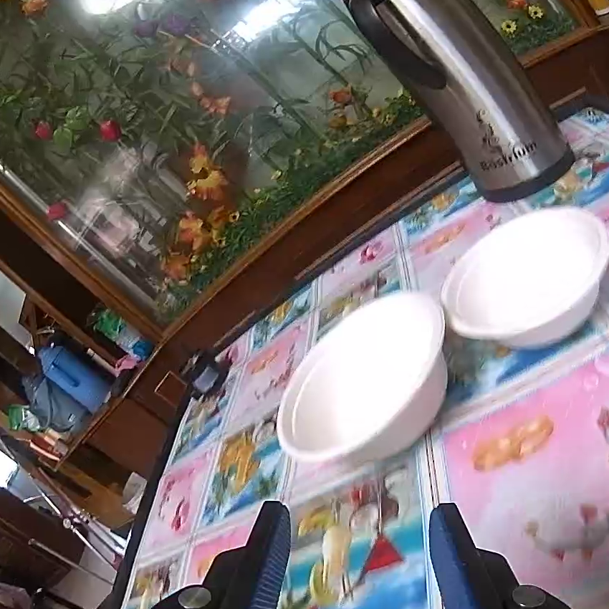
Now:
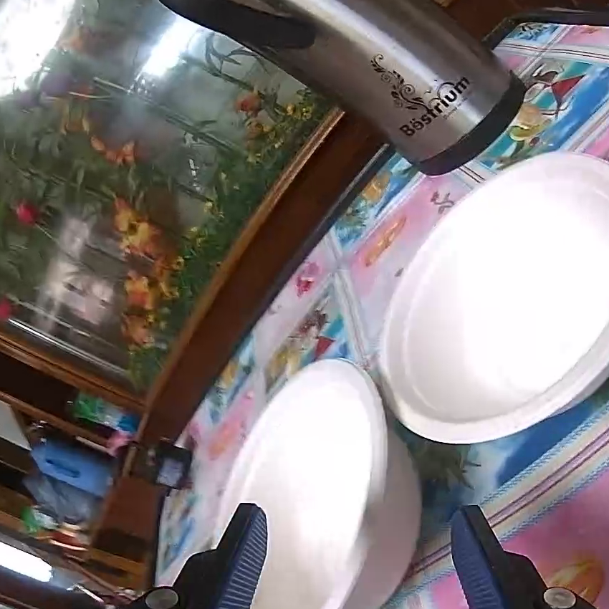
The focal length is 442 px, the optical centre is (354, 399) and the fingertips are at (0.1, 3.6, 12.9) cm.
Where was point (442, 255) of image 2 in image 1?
[488, 253]
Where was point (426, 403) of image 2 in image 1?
[465, 321]
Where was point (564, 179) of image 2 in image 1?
[576, 224]
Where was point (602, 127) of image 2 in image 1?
out of view
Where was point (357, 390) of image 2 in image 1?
[425, 308]
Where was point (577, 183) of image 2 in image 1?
[582, 228]
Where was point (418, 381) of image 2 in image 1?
[462, 310]
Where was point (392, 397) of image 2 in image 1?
[447, 315]
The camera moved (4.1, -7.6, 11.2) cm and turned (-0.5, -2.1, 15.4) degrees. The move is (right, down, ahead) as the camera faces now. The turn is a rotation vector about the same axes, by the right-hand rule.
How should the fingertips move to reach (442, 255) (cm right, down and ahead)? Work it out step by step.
Match in image 1: (488, 253)
Lens distortion: too large to triangulate
Depth ≈ 20.6 cm
Right of the camera ≈ 4.3 cm
Down from the camera ≈ -7.1 cm
Offset = (right, down, depth) − fingertips = (4.3, -7.1, 20.6) − (0.1, 3.6, 12.9) = (4.2, -10.7, 7.7) cm
Would the fingertips close on that exact spot? no
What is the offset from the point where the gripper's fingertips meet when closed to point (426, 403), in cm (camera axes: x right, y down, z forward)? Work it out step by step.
Match in image 1: (465, 321)
Lens distortion: small
Corrected for the turn = (465, 321) rotated by (0.5, 2.1, -15.4) degrees = (457, 287)
Disparity in y = 287 − 403 = -116 px
Pixels from centre = 287 − 399 = -112 px
Depth = (focal length × move down − pixels from centre × move ahead) ÷ disparity = (442 × (-7.6) − (-112) × 11.2) ÷ (-116) = (-3359.2 − (-1254.4)) ÷ (-116) = -2104.8 ÷ (-116) = 18.1 cm
Right of the camera = (x − centre x) × depth ÷ focal length = (426 − 354) × 18.1 ÷ 442 = 2.9 cm
Down from the camera = (y − centre y) × depth ÷ focal length = (403 − 399) × 18.1 ÷ 442 = 0.2 cm
Offset = (right, down, depth) − fingertips = (2.9, 0.2, 18.1) − (0.1, 3.6, 12.9) = (2.8, -3.4, 5.2) cm
Would the fingertips close on that exact spot? no
